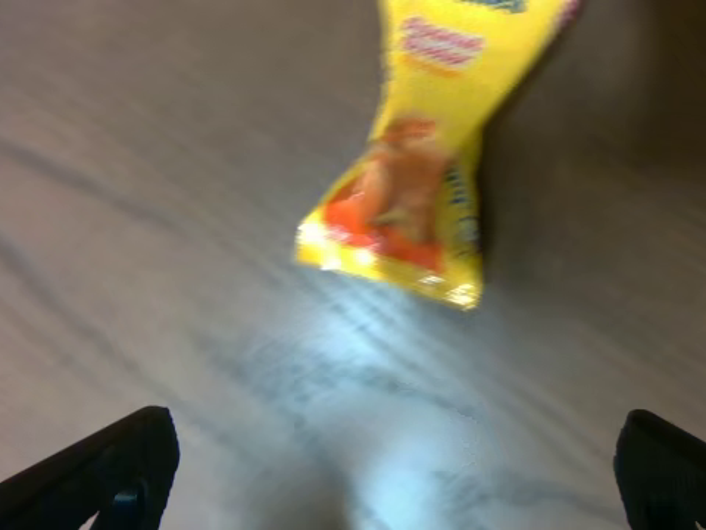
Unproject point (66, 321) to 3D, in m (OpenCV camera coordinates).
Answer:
(-0.128, 0.025, 0.224)

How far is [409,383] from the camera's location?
18.5 centimetres

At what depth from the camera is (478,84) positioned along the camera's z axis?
0.429 feet

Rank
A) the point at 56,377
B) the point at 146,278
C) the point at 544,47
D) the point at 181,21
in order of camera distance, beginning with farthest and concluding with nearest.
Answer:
the point at 56,377 → the point at 146,278 → the point at 181,21 → the point at 544,47

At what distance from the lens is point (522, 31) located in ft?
0.42

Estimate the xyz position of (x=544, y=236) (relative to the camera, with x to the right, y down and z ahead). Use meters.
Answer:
(0.068, -0.010, 0.163)

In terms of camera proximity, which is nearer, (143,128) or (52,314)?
(143,128)

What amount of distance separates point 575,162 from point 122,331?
0.20 meters

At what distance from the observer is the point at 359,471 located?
7.75 inches

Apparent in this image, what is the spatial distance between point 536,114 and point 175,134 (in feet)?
0.45

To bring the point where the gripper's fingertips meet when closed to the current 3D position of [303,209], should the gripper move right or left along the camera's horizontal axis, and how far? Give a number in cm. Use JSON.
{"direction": "left", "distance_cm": 2.5}

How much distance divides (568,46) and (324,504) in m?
0.20

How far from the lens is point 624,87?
0.15 metres

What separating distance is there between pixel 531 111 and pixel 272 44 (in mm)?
97

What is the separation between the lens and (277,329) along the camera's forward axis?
0.20m

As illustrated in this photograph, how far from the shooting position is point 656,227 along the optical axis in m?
0.15

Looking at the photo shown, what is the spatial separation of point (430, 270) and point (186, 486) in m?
0.16

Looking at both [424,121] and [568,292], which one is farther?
[568,292]

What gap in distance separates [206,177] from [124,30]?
0.07 metres

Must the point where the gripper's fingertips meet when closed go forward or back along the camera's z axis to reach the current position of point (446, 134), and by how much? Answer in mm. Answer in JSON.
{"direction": "forward", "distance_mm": 37}

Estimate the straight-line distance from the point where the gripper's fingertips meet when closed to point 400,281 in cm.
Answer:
7.2

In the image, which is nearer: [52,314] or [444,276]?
[444,276]

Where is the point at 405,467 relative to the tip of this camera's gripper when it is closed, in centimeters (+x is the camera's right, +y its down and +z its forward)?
(1.4, 4.8, 9.6)

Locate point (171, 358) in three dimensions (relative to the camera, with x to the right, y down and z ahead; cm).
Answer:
(-7.8, 4.0, 21.2)

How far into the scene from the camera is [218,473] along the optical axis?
21.6 centimetres

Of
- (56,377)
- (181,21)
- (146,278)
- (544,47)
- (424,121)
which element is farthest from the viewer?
(56,377)

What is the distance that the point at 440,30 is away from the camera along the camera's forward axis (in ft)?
0.44
